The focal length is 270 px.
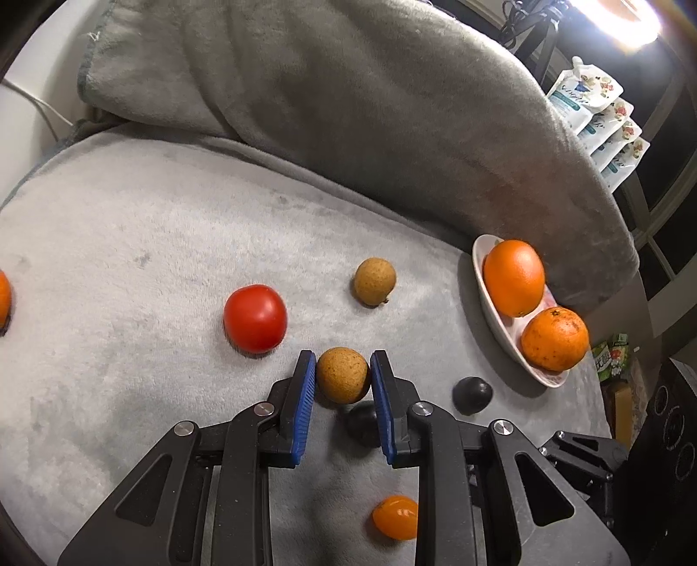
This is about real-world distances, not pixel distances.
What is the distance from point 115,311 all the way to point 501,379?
279 millimetres

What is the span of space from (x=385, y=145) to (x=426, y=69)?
75mm

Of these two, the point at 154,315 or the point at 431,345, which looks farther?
the point at 431,345

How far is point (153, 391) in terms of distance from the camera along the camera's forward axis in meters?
0.093

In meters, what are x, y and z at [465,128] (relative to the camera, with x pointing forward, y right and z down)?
(0.171, 0.099, -0.130)

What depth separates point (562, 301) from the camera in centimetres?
35.6

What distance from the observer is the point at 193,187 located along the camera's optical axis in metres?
0.165

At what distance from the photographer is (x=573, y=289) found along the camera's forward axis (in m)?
0.331

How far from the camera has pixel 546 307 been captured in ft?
0.880

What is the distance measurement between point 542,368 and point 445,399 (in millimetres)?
136

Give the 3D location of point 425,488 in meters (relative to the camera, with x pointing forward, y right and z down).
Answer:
(0.050, 0.020, 0.049)

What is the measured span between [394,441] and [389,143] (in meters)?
0.207

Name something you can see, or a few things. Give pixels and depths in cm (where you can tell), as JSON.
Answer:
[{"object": "plate", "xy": [513, 333]}, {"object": "dark plum", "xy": [364, 420], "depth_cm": 11.5}, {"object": "brown longan", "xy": [342, 380], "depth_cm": 11.6}, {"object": "small orange fruit", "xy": [396, 517], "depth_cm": 9.0}, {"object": "grey blanket", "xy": [130, 227], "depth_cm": 12.6}, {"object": "red tomato", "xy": [255, 318], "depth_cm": 11.5}]

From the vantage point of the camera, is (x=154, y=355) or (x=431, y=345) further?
(x=431, y=345)

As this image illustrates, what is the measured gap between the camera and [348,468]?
11.2 cm

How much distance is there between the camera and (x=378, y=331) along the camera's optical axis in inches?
6.58

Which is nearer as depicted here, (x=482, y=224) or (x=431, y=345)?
(x=431, y=345)

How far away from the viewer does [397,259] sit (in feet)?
0.703
